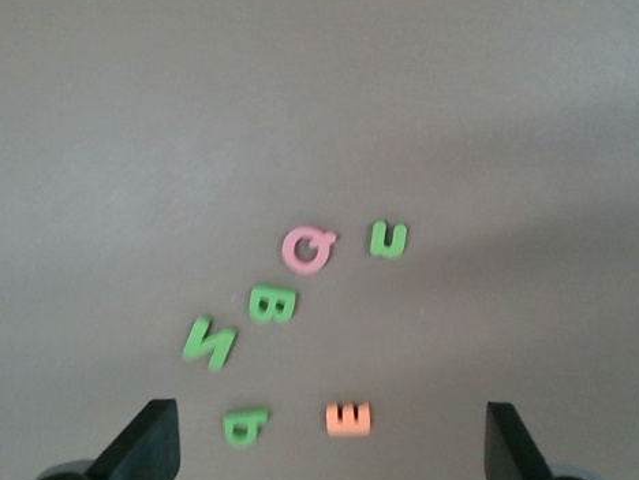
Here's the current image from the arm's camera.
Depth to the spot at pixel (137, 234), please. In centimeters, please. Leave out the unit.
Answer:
39.0
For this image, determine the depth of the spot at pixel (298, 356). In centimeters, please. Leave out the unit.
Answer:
39.4
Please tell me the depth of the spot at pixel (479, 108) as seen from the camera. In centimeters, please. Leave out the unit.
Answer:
35.7
